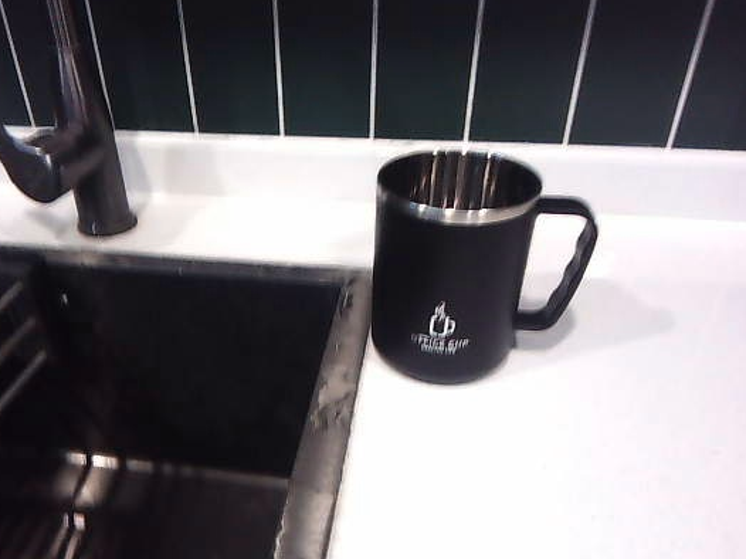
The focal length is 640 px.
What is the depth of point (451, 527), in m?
0.294
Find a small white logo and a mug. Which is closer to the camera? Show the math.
Small white logo: pixel (436, 341), depth ≈ 35.1 cm
Mug: pixel (458, 212), depth ≈ 30.9 cm
Compare the depths: 30.9 < 35.1
Closer: mug
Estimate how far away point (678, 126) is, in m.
0.498
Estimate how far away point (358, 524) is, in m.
0.297
